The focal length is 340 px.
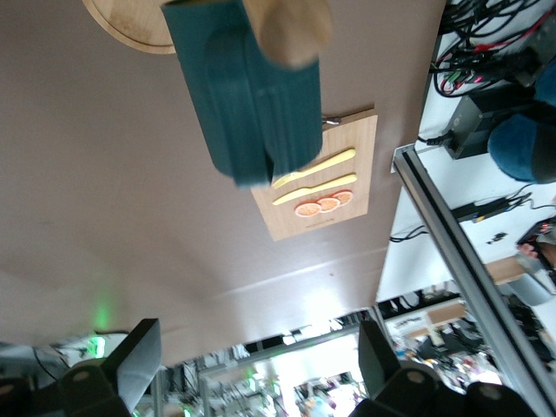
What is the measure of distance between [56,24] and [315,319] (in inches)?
62.10

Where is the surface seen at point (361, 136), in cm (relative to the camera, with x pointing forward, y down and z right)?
(57.9, -13.0, 13.9)

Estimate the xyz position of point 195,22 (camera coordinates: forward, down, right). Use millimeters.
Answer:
(143, -82, -36)

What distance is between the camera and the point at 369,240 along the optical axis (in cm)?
100.8

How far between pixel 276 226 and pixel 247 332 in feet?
3.161

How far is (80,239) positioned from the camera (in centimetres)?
65.3

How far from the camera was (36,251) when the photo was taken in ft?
2.142

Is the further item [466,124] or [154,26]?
[466,124]

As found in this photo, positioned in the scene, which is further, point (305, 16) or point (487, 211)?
point (487, 211)

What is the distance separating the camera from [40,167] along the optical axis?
0.484 m

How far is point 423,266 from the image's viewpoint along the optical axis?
54.50 inches

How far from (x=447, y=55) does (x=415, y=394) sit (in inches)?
21.16

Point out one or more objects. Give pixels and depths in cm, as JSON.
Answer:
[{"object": "cup", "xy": [290, 31], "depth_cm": 10.5}]

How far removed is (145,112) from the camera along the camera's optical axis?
452 mm

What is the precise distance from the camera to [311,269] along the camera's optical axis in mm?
1095

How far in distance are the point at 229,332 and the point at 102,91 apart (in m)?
1.274

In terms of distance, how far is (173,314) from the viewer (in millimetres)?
1132

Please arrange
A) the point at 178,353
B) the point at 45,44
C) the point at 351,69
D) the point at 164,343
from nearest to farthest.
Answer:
the point at 45,44
the point at 351,69
the point at 164,343
the point at 178,353
